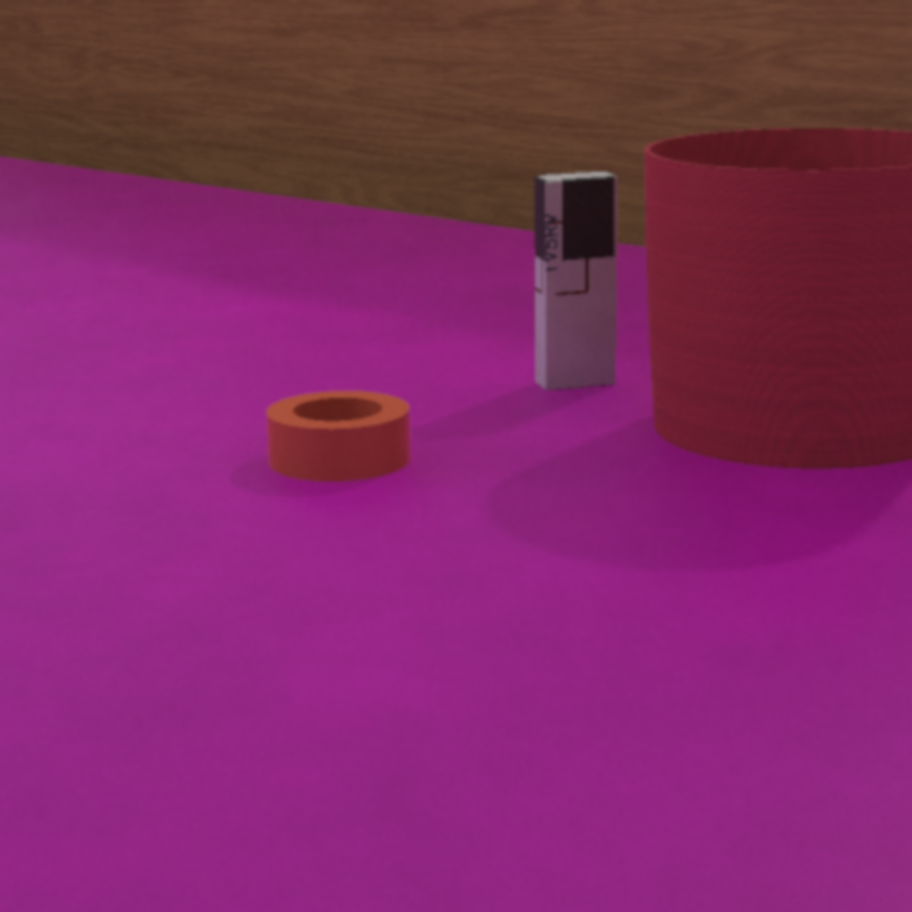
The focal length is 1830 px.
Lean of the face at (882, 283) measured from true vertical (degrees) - 2 deg
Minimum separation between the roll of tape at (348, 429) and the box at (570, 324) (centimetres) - 9.4 cm
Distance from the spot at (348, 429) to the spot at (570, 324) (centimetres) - 14.5 cm
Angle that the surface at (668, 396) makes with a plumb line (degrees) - 4 deg
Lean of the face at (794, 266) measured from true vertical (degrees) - 2 deg
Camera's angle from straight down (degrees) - 73 deg
